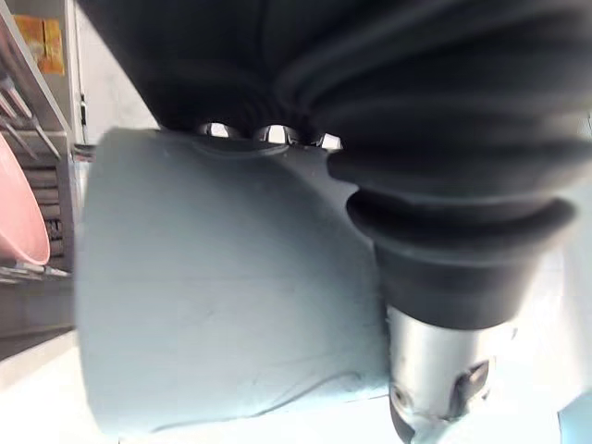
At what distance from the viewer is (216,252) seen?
7.2cm

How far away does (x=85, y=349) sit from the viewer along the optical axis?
2.46 inches

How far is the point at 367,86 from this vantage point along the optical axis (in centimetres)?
5.3

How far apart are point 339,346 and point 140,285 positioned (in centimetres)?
5.4

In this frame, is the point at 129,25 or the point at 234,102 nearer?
the point at 129,25

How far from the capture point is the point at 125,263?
6.8 centimetres

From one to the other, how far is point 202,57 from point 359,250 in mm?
62

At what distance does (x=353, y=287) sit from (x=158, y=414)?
0.191 ft

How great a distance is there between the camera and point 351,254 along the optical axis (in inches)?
3.18

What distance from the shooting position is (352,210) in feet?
0.236

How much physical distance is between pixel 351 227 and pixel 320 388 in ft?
0.149

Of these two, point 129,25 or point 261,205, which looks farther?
point 261,205

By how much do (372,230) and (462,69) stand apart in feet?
0.114

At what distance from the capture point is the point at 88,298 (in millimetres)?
64

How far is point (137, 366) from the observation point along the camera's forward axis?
0.065 m

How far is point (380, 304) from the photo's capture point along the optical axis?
0.268ft

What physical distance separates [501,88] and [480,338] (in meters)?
0.054

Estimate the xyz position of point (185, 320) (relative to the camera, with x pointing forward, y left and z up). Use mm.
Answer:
(68, 29, -22)

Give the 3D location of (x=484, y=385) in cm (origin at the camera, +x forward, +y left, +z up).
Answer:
(7.1, -4.5, -3.9)

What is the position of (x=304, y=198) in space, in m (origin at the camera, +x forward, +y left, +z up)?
(0.081, 0.000, 0.009)
